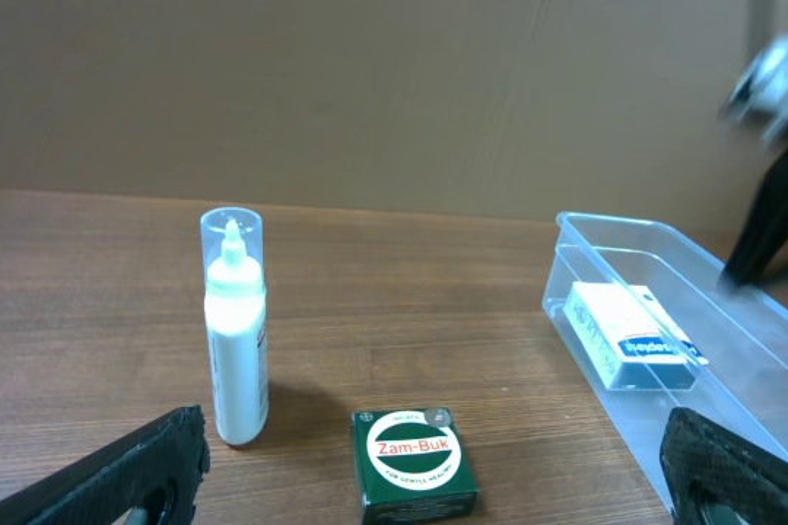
For the small green Zam-Buk box at (418, 487), give the up-or-down offset from the gripper's boresight in the wrist image. Answer in centimetres. Just the number. Count down as positive.
+15.0

Along the gripper's forward direction, how far do the fingertips have left to the container at (784, 388) (centimetres)? Just the number.
20.5

Along the tool's pointing axis, how far past the tip is the small green Zam-Buk box at (418, 487) (centimetres)? Just the number.
10.6

sideways offset the container at (784, 388) vs gripper
Answer in centimetres. Just the number. Use signs: + is left.
-26.0

In image terms, is the small green Zam-Buk box at (418, 487) left of the end effector? Answer yes or no.
yes

